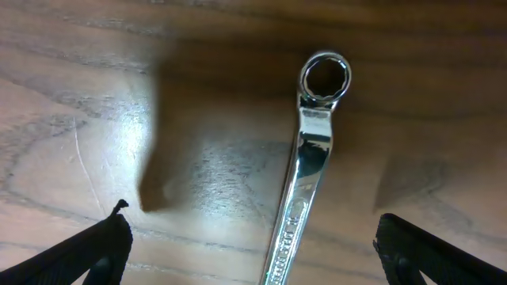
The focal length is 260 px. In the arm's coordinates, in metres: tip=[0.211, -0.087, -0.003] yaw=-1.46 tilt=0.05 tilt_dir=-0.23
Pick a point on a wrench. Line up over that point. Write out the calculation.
Wrench: at (312, 146)
Where the gripper would land: (250, 214)
Offset right in the picture ≈ 0.019 m
Offset up in the picture ≈ 0.036 m
Picture right, in the arm's axes = (cos(yaw), sin(yaw)) = (cos(-1.46), sin(-1.46)) = (0.111, -0.994)
Picture up, in the arm's axes = (-sin(yaw), cos(yaw)) = (0.994, 0.111)
Move = offset right × picture right + offset up × picture up = 0.019 × (0.111, -0.994) + 0.036 × (0.994, 0.111) = (0.038, -0.015) m
Target = tip + move = (0.211, -0.087) + (0.038, -0.015) = (0.249, -0.102) m
Length of the move = √(0.038² + (-0.015)²) = 0.041 m
Lined up before the move (within 0.02 m)? 0.041 ≥ 0.02, so no
